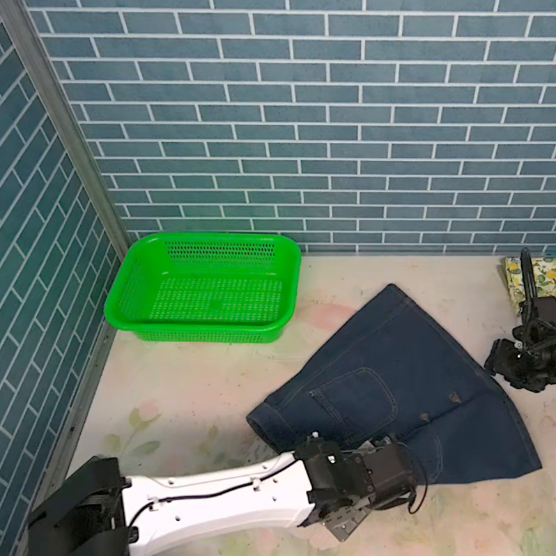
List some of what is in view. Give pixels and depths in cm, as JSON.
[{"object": "green plastic basket", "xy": [166, 288], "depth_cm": 118.1}]
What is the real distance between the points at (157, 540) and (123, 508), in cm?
3.9
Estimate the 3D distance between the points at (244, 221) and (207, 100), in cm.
29.8
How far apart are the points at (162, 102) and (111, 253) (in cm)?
41.8
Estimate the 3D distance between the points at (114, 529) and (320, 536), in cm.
44.4
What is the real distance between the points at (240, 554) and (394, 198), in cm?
76.6
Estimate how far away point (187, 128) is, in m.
1.020
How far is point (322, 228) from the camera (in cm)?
122.5
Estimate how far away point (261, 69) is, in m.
0.928
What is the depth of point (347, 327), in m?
1.095
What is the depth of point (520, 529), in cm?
83.9
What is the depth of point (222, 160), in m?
1.076
